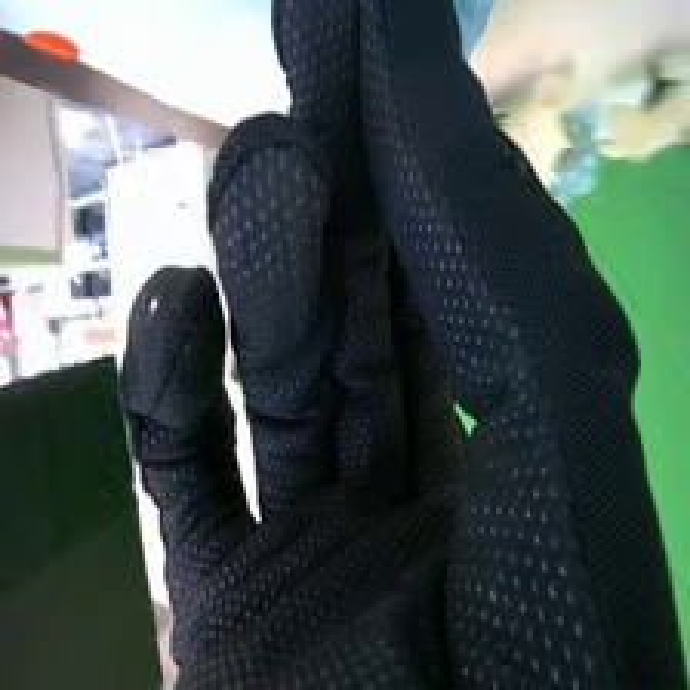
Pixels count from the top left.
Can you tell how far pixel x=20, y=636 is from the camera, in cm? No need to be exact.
39 centimeters.
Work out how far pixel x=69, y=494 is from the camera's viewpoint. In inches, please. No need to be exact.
18 inches.
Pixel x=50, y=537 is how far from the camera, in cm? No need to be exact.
43 centimeters.
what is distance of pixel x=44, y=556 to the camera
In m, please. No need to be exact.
0.42 meters.
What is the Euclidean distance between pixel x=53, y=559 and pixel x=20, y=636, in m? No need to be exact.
0.06 meters.
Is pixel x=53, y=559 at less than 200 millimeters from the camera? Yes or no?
No.
